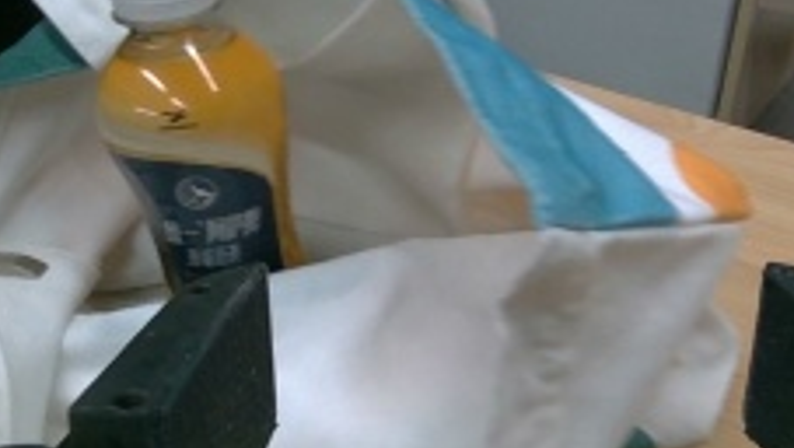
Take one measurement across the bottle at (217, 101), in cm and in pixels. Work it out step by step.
Physical size ≈ 5.5 cm
Edges: (103, 125), (281, 89)
Apparent size = √((281 − 103)² + (125 − 89)²) = 182 px
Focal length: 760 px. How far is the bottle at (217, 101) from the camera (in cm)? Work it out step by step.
Distance = focal length × physical size ÷ apparent size = 760 × 5.5 ÷ 182 = 23.0 cm
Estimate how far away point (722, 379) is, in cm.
29.1
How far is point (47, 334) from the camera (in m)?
0.258
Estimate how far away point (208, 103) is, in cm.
22.8
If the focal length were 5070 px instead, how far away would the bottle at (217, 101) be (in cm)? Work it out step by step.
Distance = focal length × physical size ÷ apparent size = 5070 × 5.5 ÷ 182 = 153.2 cm
